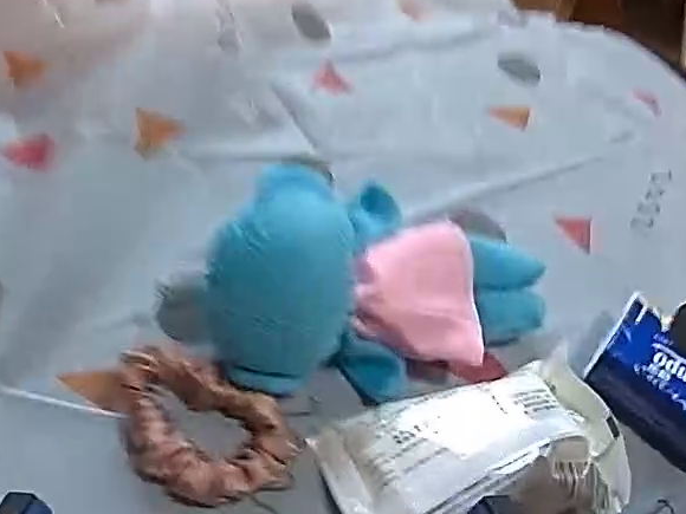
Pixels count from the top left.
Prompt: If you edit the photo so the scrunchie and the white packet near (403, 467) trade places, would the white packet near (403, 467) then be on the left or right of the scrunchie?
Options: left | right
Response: left

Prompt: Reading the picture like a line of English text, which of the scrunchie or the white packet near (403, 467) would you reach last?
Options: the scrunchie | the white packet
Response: the white packet

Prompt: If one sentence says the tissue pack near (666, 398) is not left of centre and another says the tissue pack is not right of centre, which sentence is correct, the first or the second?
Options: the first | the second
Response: the first

